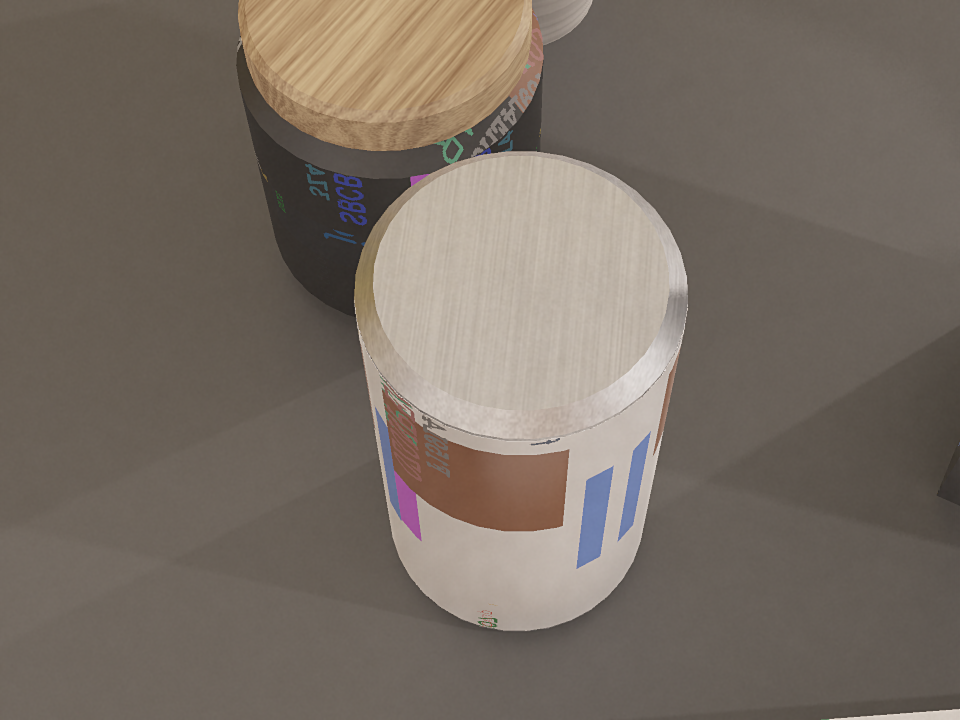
Question: Could you estimate how far the can near column 519, row 380 is from the camera in centimeters? Answer in a sentence.
Answer: The can near column 519, row 380 sits about 29.9 centimeters away.

Question: how far away is the spot at pixel column 467, row 44 from the camera in this shot
(in centimeters) Answer in a sentence.
Answer: The camera is 36.9 centimeters from the spot at pixel column 467, row 44.

Question: How far off is the spot at pixel column 496, row 146 from whoever took this picture in centimeters? Tell me briefly.
Answer: Roughly 38.3 centimeters from the viewpoint.

Question: how far is it the can near column 519, row 380 to the spot at pixel column 467, row 44
(in centimeters) Tell me briefly.
Answer: About 10.5 centimeters.

Question: Distance of the spot at pixel column 171, row 82 from the lens in centimeters? Tell me briefly.
Answer: Roughly 48.7 centimeters.

Question: Is it the case that the spot at pixel column 785, row 212 is closer to the camera than the spot at pixel column 377, row 418? Return a boolean.
Answer: False

Question: Calculate the distance from the spot at pixel column 171, row 82 to the spot at pixel column 367, row 708. (in centimeters) Tell me briefly.
Answer: roughly 20.6 centimeters

